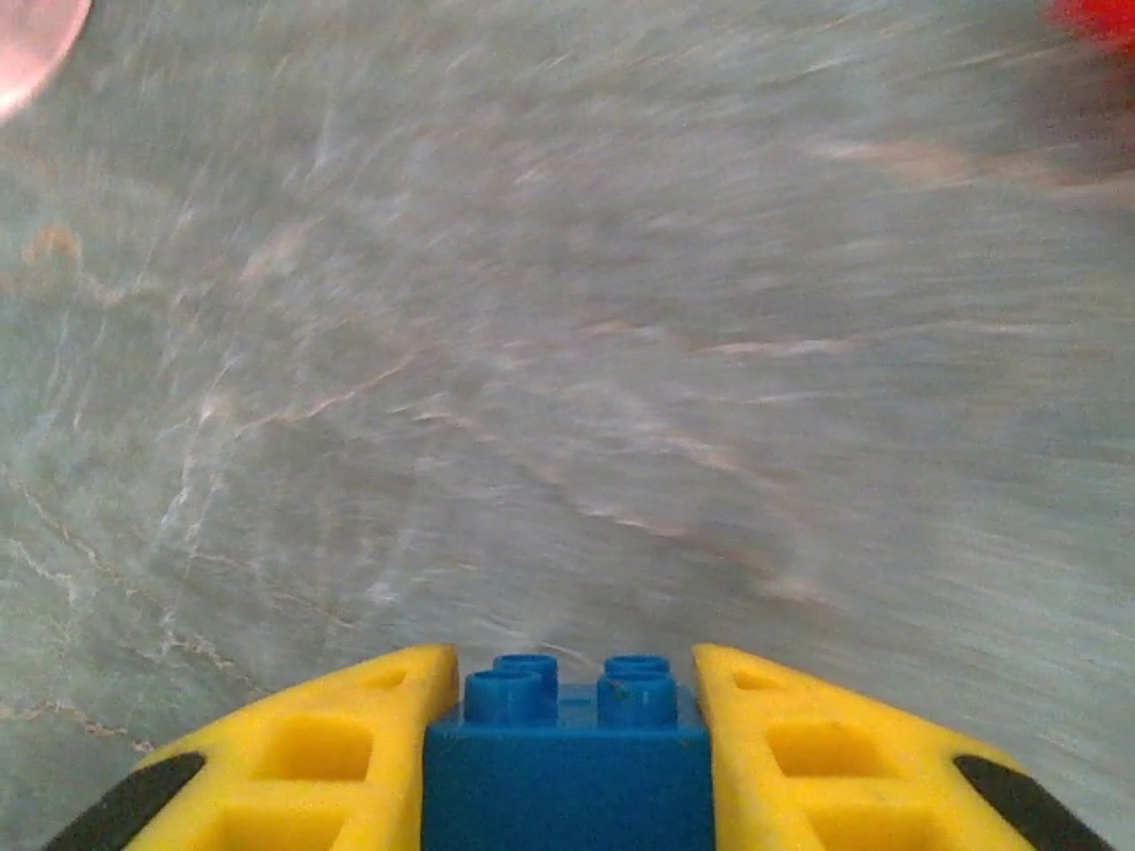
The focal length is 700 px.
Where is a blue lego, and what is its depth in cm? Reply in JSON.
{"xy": [538, 763], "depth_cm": 7.3}
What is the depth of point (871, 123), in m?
0.16
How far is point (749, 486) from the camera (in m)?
0.15
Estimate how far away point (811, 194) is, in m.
0.16
